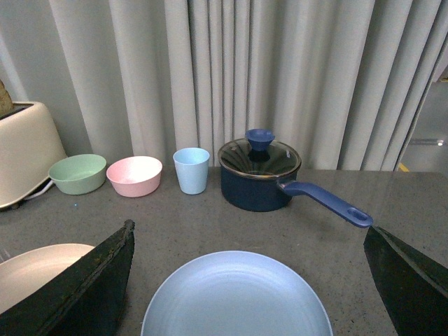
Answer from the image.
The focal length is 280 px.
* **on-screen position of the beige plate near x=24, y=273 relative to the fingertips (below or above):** below
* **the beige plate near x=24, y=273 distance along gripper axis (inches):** 8
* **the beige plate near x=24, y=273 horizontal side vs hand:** left
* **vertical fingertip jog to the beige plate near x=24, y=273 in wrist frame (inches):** down by 10
